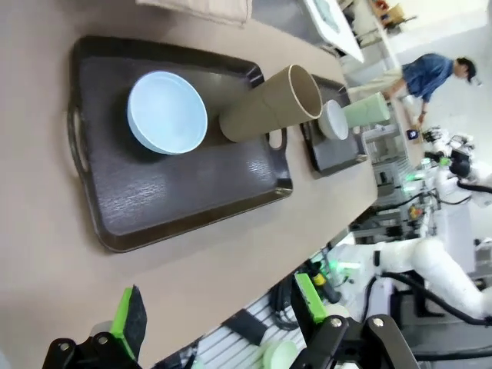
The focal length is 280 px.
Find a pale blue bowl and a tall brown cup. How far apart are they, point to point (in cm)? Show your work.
Pale blue bowl: at (167, 112), depth ≈ 36.5 cm
Tall brown cup: at (268, 106), depth ≈ 38.4 cm
Difference across the image ≈ 14.1 cm
Depth difference = 38.4 − 36.5 = 1.9 cm
Total distance = √(difference across the image² + depth difference²) = √(14.1² + 1.9²) = 14.2 cm
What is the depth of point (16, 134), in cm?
24.5
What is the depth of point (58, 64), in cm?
28.6
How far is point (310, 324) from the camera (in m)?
0.10
